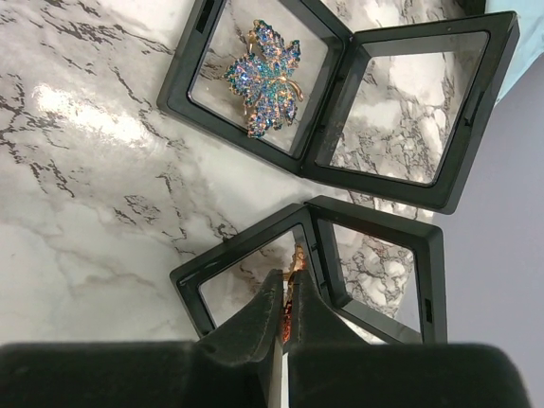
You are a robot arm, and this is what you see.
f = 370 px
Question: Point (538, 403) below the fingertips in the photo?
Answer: yes

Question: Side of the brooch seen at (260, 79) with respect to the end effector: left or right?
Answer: left

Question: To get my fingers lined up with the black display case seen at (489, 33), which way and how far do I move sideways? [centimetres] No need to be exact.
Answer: right by 7

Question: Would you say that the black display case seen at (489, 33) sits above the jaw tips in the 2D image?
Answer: yes

